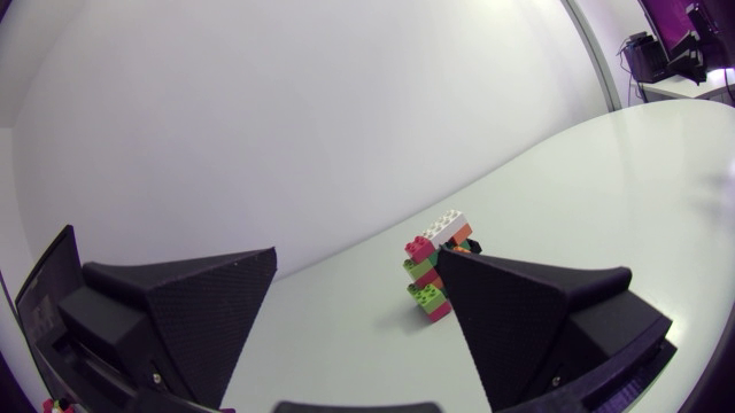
What's the distance from my viewpoint to the spot at (376, 224)? Use cm.

80.0 cm

does the spot at (200, 270) sit further than 4 cm away from the lens

Yes

Between the spot at (285, 282) and the spot at (495, 305), which is nearer the lens?

The spot at (495, 305)

From the spot at (497, 29), how far is the spot at (495, 305)? Use cm.

107.3 cm

How far from the spot at (349, 17) is the spot at (200, 270)? Use cm.

86.2 cm

